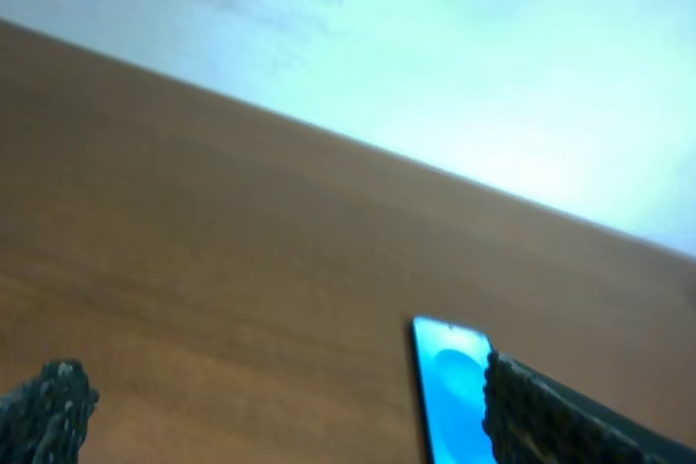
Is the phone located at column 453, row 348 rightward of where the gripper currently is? yes
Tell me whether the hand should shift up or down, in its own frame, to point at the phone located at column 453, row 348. down
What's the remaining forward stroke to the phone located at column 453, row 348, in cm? 20.4 cm
